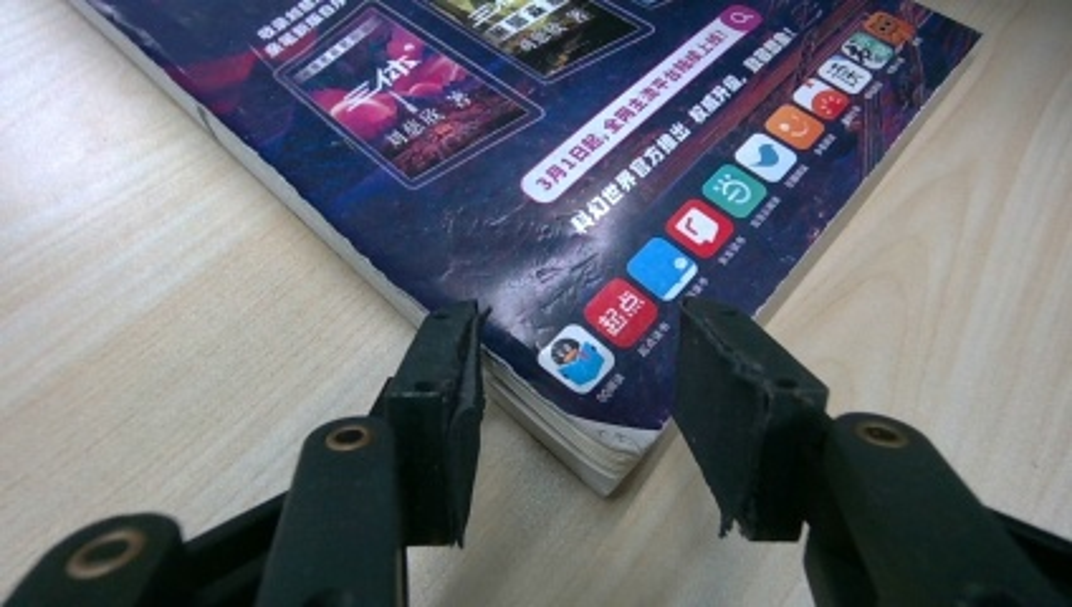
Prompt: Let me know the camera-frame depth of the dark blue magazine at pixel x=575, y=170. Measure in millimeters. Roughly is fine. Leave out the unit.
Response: 136

